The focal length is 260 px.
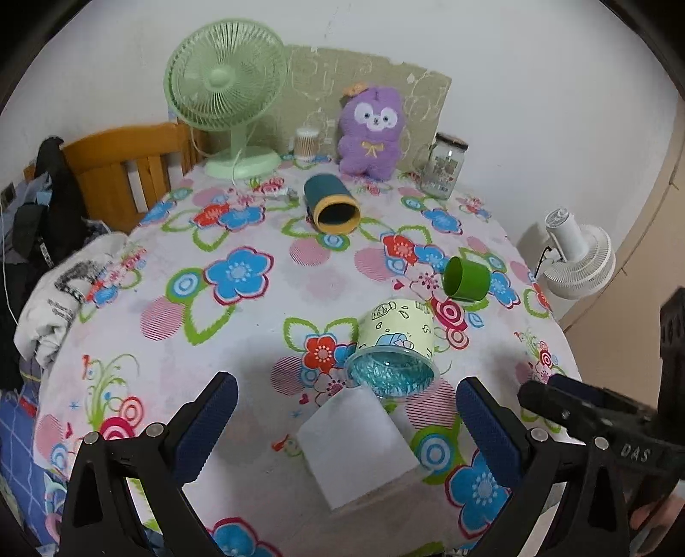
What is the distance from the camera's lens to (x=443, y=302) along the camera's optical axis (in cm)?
31.6

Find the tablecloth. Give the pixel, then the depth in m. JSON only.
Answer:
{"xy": [239, 342], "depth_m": 0.237}

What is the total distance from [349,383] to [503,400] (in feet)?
0.57

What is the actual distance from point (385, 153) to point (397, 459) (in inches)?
21.20

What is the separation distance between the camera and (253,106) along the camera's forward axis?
33.8 cm

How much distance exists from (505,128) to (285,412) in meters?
0.79

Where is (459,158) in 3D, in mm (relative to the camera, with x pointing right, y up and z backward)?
(238, 292, -455)

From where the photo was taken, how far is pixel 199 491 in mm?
141

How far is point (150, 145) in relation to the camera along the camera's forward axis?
1.507ft

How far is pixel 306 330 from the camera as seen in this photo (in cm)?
25.9

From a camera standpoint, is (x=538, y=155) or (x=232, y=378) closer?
(x=232, y=378)

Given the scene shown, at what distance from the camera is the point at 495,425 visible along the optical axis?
0.239ft

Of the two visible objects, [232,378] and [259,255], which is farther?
[259,255]

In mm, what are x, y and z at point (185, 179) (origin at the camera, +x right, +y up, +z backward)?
(-334, 250, -437)

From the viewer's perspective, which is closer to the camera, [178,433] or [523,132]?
[178,433]

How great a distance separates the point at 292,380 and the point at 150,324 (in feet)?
0.55

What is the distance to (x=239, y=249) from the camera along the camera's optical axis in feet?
1.05

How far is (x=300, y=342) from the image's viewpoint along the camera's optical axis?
249mm

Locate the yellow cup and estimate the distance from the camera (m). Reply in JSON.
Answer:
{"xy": [396, 342], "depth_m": 0.184}
